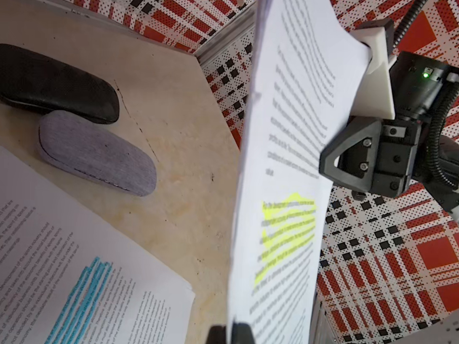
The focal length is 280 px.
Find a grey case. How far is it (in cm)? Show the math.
Pixel: (77, 146)
Endpoints: (38, 129), (156, 179)
Size in pixels = sqrt((156 - 38)^2 + (179 - 129)^2) = 128 px
Actual size: about 15.5 cm
Distance from the camera = focal length * actual size / size in pixels = 280 * 15.5 / 128 = 33.9 cm
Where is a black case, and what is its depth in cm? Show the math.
Pixel: (33, 81)
Endpoints: (43, 113), (58, 61)
Size in pixels = sqrt((58 - 43)^2 + (113 - 61)^2) = 54 px
Actual size: about 6.3 cm
Distance from the camera = focal length * actual size / size in pixels = 280 * 6.3 / 54 = 32.7 cm
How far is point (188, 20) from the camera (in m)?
0.70
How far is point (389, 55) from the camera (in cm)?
24.4
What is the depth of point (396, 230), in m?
0.74
